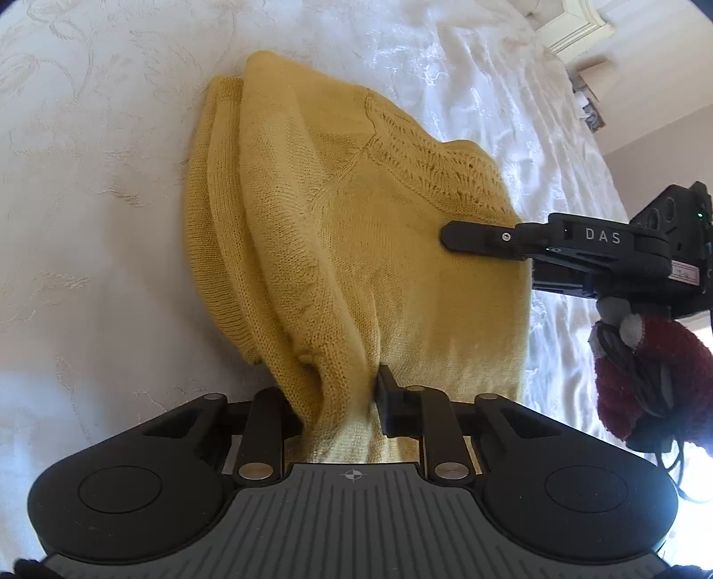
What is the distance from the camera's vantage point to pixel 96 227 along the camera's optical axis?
3.83 inches

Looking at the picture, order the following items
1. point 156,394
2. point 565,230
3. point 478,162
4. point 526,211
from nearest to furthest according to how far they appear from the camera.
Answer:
1. point 156,394
2. point 565,230
3. point 478,162
4. point 526,211

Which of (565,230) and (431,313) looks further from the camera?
(431,313)

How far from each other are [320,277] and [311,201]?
42mm

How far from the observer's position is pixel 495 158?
29.2 cm

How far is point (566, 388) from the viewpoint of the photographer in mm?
276

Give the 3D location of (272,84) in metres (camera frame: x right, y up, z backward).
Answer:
(-0.038, 0.101, -0.131)

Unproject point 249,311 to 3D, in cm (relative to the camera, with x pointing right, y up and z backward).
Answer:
(-3.4, -0.5, -10.6)

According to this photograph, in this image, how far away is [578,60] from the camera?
110.4cm

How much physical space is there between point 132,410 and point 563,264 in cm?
21.0

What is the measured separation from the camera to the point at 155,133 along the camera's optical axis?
0.383 feet

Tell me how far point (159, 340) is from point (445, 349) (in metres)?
0.13

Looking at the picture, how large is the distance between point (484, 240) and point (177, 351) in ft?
0.51

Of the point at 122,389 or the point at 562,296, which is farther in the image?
the point at 562,296

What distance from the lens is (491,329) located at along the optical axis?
0.17m

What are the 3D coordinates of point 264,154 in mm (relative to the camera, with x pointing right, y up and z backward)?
(-33, 54, -114)

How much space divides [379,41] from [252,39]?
13.3cm

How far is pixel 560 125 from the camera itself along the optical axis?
59.6cm

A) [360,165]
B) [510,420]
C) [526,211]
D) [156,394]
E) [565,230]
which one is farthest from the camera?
[526,211]

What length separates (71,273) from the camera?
8.9 cm

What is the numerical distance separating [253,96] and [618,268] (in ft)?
0.65

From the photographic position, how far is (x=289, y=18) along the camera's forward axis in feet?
0.58

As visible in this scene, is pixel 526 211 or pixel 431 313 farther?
pixel 526 211
